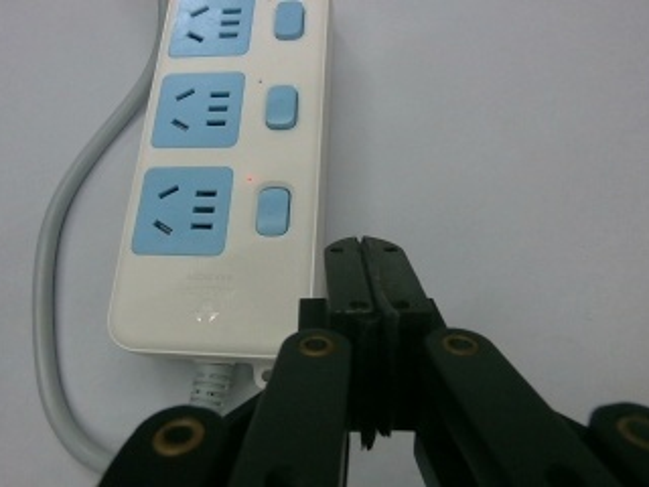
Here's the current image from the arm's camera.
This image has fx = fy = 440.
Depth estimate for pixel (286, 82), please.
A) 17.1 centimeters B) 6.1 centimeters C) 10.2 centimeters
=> A
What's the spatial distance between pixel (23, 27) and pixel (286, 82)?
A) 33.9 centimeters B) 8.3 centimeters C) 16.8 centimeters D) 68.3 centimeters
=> C
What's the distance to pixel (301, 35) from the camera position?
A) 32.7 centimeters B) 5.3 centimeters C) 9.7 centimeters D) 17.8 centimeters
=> D
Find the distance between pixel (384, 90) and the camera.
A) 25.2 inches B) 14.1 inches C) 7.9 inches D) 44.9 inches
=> C
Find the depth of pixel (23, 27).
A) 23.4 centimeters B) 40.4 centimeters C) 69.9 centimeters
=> A
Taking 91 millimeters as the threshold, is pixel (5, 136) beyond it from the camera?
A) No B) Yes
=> B
